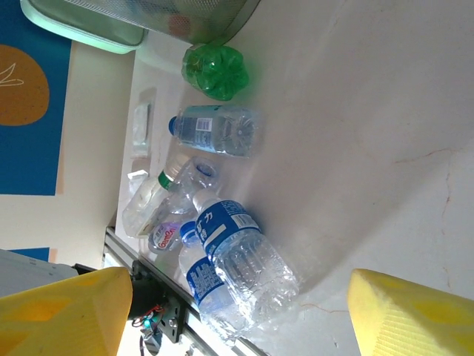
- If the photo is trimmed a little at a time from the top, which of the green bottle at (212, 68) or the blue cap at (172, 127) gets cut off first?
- The green bottle.
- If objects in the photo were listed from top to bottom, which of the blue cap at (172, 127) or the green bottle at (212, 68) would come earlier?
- The green bottle.
